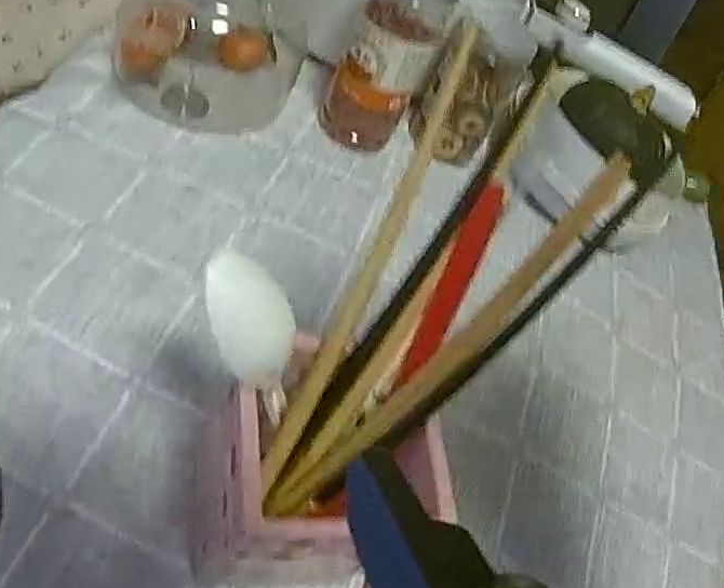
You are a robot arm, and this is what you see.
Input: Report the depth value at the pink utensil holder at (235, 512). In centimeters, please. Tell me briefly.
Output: The distance between the lens and the pink utensil holder at (235, 512) is 20.9 centimetres.
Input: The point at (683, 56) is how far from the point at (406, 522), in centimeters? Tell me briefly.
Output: The distance from the point at (406, 522) to the point at (683, 56) is 90.0 centimetres.
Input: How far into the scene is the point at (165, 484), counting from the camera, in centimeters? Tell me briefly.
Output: The point at (165, 484) is at a depth of 28.5 centimetres.
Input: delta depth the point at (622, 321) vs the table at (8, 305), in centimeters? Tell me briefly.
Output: The range offset of the point at (622, 321) beyond the table at (8, 305) is 19.5 centimetres.
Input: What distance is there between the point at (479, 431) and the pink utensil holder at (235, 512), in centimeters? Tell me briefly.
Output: Between the point at (479, 431) and the pink utensil holder at (235, 512), the distance is 20.3 centimetres.
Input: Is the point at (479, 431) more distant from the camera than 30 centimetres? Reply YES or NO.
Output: YES
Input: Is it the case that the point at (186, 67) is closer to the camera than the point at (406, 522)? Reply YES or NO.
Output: NO
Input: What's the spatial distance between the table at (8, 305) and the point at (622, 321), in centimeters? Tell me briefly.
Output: As the crow flies, the table at (8, 305) to the point at (622, 321) is 43.3 centimetres.
